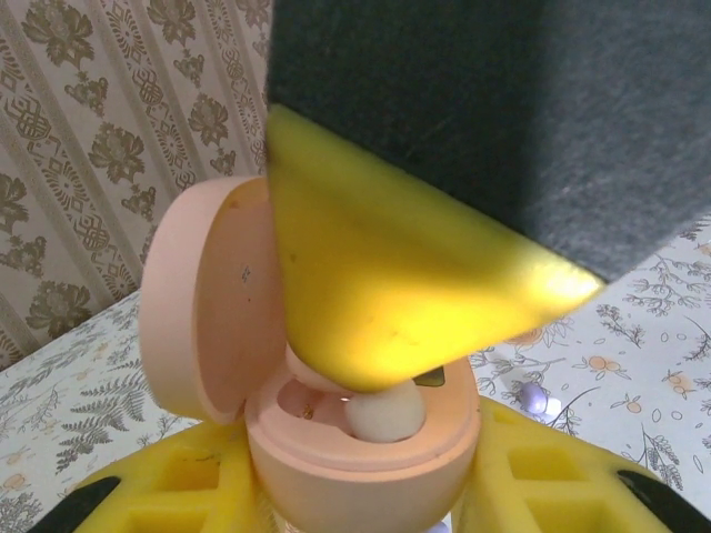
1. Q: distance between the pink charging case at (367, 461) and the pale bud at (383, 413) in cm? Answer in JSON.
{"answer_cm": 0.7}
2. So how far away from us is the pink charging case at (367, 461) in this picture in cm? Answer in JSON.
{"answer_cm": 5.6}
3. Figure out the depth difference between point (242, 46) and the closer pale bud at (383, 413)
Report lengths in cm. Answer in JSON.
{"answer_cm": 58.0}
